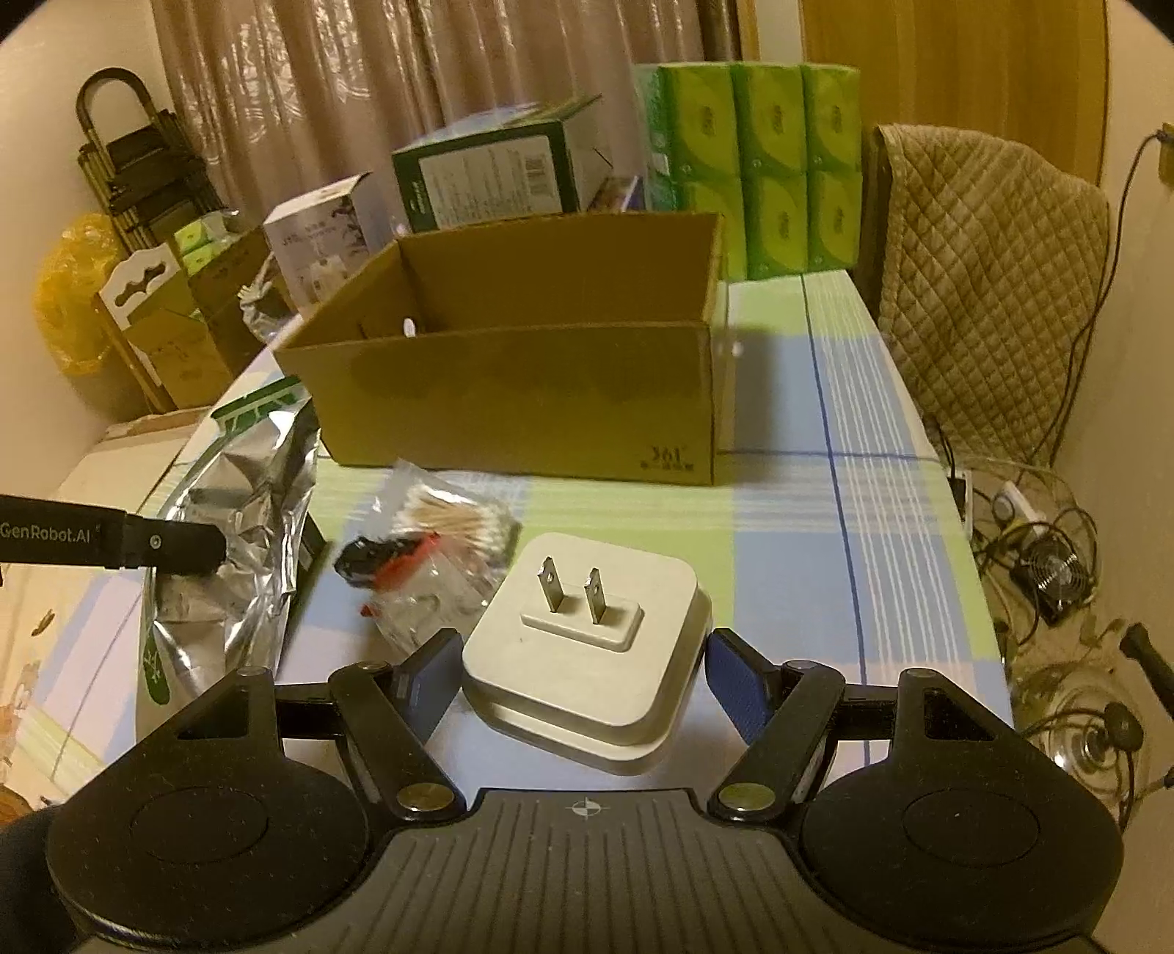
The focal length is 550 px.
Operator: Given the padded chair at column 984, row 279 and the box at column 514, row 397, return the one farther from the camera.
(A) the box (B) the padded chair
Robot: B
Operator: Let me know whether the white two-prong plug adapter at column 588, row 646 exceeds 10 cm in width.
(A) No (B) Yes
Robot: A
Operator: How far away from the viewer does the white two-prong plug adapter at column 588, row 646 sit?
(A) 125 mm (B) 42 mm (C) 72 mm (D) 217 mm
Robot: A
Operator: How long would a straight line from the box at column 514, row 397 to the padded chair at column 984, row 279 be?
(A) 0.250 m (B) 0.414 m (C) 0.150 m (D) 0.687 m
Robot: D
